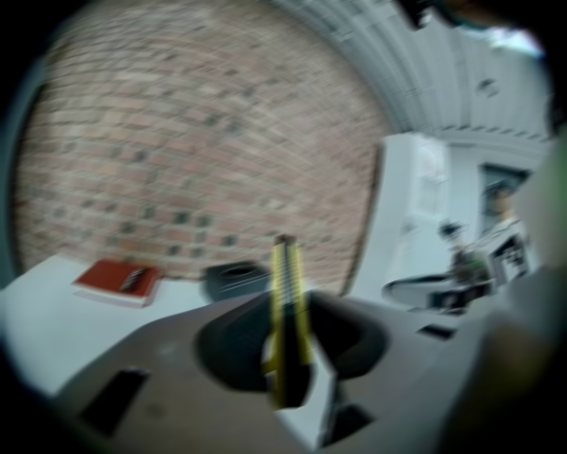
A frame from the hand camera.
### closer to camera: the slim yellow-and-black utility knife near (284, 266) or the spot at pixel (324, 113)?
The slim yellow-and-black utility knife near (284, 266)

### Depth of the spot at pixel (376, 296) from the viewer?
~770 mm

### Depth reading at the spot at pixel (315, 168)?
~614 mm

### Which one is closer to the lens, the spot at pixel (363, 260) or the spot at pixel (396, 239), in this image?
The spot at pixel (396, 239)

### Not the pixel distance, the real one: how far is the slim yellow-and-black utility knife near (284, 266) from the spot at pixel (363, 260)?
~1000 mm

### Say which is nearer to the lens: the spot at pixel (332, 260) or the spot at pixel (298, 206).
The spot at pixel (298, 206)

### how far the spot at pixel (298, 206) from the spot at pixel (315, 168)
~212 mm

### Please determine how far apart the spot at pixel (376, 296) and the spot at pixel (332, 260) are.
~433 mm

